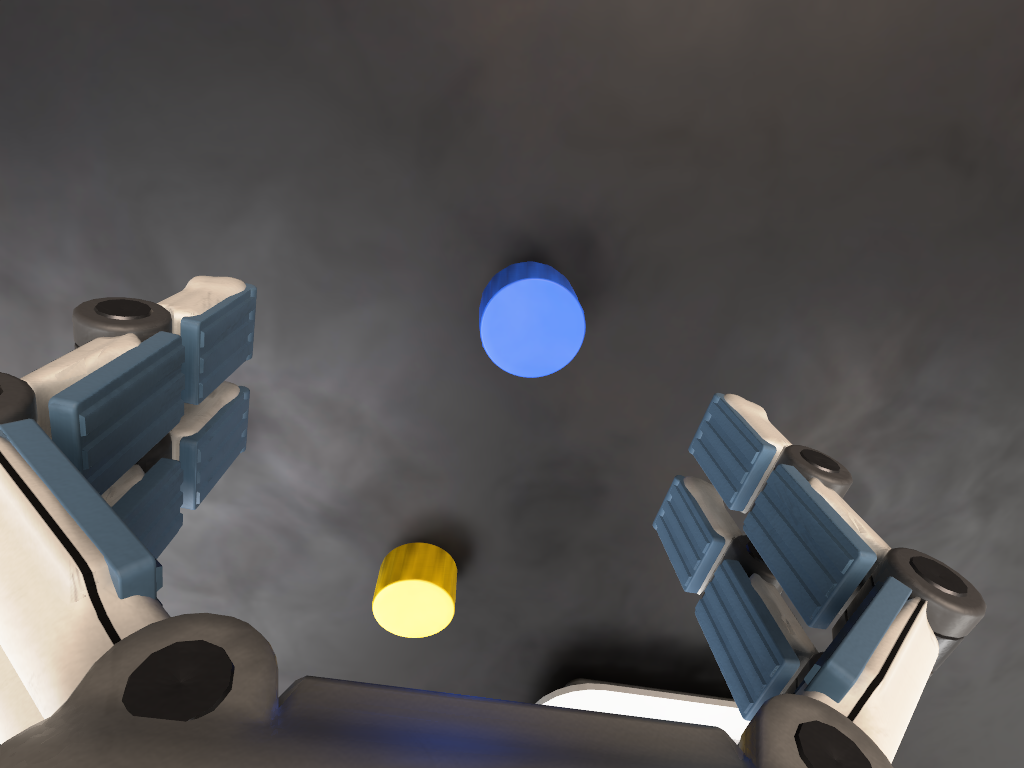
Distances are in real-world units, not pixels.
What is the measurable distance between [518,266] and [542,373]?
0.048 m

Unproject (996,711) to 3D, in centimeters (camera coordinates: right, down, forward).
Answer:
(36.2, 24.4, 40.2)

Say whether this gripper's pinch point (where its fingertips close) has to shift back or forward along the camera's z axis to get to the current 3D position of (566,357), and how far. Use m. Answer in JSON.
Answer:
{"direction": "forward", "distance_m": 0.081}

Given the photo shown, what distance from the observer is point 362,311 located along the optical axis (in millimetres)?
245

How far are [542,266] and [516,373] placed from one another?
1.91 inches

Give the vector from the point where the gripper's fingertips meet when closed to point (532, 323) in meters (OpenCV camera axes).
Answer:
(0.017, -0.035, 0.073)

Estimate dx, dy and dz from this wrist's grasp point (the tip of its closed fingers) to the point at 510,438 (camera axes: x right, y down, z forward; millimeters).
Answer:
(8, 19, 130)

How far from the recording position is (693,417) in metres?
0.278

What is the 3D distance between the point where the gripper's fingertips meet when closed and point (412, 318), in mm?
113

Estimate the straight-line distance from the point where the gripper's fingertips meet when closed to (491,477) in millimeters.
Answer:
146

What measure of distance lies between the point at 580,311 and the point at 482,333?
0.135 feet

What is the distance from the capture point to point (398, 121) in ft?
0.696

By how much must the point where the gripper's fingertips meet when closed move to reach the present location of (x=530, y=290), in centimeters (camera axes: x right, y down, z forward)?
(1.6, -4.7, 6.7)

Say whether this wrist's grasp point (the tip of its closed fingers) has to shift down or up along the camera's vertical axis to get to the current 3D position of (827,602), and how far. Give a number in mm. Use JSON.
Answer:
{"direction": "down", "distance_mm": 30}

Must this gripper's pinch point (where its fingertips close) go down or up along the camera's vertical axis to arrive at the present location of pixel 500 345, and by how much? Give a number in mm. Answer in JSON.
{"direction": "up", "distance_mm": 26}

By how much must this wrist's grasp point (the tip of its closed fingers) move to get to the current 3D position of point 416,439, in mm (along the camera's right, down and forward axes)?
(-40, 19, 127)

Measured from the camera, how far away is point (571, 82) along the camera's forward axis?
0.686ft

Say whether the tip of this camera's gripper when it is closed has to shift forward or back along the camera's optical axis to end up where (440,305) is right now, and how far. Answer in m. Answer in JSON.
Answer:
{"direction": "forward", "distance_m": 0.097}

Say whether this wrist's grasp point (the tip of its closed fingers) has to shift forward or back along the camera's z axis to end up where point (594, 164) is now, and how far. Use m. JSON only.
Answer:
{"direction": "forward", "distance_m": 0.074}

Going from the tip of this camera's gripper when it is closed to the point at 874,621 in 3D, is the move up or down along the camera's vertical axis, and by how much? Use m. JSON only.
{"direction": "down", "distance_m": 0.024}
